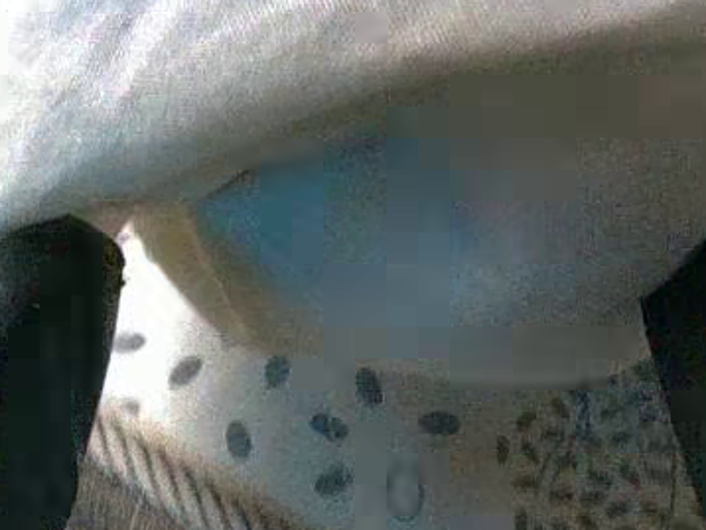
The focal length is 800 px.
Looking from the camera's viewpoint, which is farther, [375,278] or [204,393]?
[204,393]

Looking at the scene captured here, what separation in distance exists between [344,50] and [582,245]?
0.121 ft

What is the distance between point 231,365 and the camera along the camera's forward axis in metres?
0.17

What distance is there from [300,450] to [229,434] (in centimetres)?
1.5

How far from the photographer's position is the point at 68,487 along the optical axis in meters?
0.08

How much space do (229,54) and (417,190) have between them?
27 millimetres

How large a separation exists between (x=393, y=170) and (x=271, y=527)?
101mm

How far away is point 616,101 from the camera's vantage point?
0.07 meters

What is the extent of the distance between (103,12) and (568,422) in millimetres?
126

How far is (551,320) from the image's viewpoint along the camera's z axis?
9.6cm

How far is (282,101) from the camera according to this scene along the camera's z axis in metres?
0.07

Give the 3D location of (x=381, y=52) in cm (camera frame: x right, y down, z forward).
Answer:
(0.2, -1.6, 6.1)

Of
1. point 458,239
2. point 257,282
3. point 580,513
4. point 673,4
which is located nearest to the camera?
point 673,4

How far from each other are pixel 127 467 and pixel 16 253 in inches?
4.02

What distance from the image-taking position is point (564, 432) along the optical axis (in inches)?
6.41

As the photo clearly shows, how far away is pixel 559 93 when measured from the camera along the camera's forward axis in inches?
2.72

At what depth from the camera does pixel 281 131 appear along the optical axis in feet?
0.23

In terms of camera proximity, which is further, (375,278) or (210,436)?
(210,436)

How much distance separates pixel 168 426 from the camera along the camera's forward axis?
16.9 centimetres

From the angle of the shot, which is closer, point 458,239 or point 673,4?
point 673,4

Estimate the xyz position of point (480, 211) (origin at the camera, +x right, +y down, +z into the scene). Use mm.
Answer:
(13, -6, 83)

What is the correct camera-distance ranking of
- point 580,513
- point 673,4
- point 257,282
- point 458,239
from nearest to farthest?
1. point 673,4
2. point 458,239
3. point 257,282
4. point 580,513

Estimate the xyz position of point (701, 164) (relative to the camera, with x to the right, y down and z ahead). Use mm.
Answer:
(34, -10, 79)
